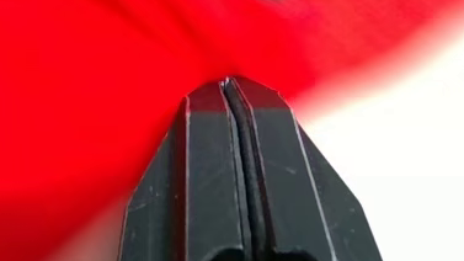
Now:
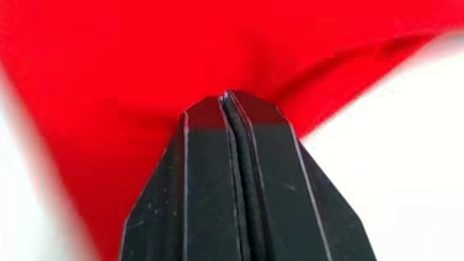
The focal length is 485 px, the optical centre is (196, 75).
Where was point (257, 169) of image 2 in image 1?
on the gripper
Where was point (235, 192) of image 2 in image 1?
on the gripper
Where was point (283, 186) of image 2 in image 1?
on the gripper
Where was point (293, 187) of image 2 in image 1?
on the gripper
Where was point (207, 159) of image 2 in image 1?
on the gripper
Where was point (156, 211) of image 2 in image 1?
on the gripper
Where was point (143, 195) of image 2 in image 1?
on the gripper
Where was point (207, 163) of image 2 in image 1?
on the gripper
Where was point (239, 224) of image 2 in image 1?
on the gripper
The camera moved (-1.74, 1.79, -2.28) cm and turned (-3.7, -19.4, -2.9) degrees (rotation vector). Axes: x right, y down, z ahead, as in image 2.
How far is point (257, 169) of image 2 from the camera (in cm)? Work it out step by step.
Match in image 1: it moves with the camera, so can't triangulate
Depth by eye ≈ 6.5 cm
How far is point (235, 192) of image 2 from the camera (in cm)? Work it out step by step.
Match in image 1: it moves with the camera, so can't triangulate
Depth by eye ≈ 6.3 cm
